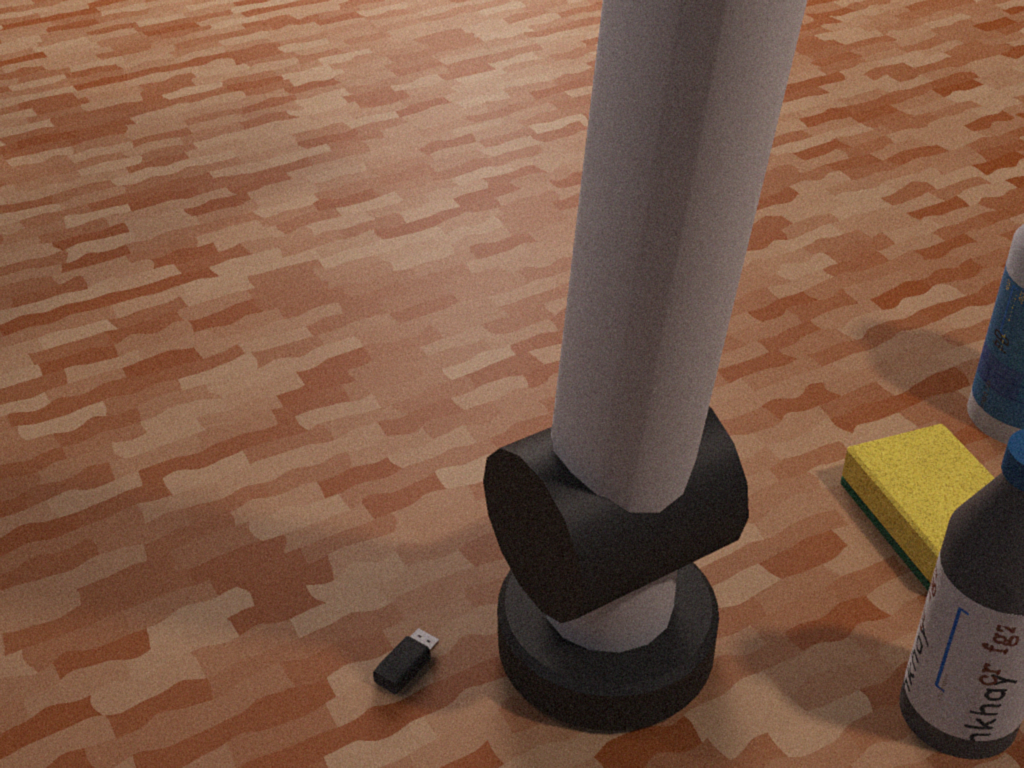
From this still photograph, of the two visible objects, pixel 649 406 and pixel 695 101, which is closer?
pixel 695 101

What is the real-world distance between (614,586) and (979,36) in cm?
97.6

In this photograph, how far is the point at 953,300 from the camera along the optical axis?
93.2 centimetres

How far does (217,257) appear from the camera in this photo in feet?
3.243

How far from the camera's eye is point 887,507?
2.385ft

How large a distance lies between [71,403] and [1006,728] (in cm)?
60.5

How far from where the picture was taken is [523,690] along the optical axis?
64.3 centimetres

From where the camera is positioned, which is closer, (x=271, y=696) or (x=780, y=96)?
(x=780, y=96)

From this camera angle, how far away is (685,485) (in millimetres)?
574

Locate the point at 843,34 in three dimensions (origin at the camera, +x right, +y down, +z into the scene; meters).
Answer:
(0.348, -0.367, 1.321)

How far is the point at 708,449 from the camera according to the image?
58.5 centimetres

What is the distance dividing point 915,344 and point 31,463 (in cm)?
60.2

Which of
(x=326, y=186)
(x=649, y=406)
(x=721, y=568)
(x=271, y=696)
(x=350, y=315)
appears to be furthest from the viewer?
(x=326, y=186)

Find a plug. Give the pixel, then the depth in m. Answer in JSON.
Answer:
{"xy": [405, 661], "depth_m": 0.657}

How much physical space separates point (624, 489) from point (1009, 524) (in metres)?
0.166

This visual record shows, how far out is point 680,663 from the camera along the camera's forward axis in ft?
2.044

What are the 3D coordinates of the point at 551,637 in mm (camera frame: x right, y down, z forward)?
(20, 128, 637)

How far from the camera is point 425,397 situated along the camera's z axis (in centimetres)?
84.7
